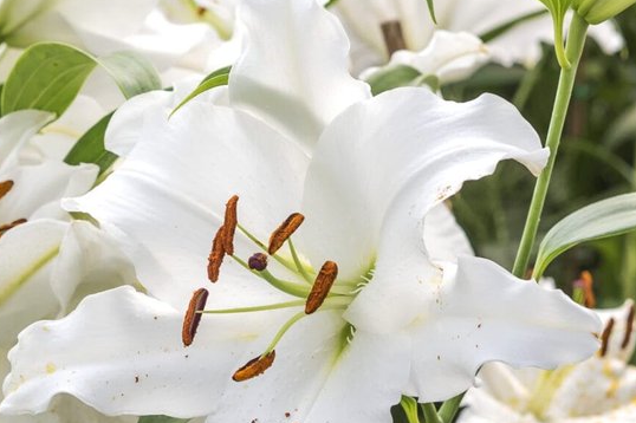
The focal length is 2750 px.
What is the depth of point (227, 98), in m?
0.931
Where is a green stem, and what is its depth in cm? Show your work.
Location: (552, 147)
Edge pixels: (521, 274), (581, 20)
Apparent size = √((581 - 521)² + (274 - 20)²) = 261 px
True size ≈ 8.5 cm
Distance from the camera = focal length · true size / apparent size = 2750 · 8.5 / 261 = 89.6 cm
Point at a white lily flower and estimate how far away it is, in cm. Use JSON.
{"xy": [293, 284], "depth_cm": 93.9}
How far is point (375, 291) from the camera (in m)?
0.905
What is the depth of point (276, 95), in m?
0.915
